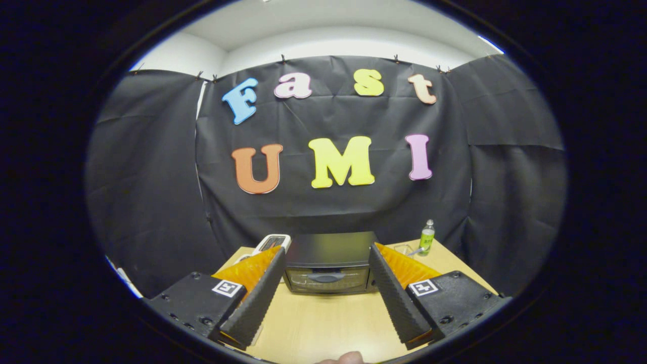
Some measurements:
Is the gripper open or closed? The gripper is open, with a wide gap between its fingers.
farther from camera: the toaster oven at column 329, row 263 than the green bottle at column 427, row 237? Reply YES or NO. NO.
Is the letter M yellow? Yes, the letter M is yellow.
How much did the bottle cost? I can't tell the bottle's price from a photo.
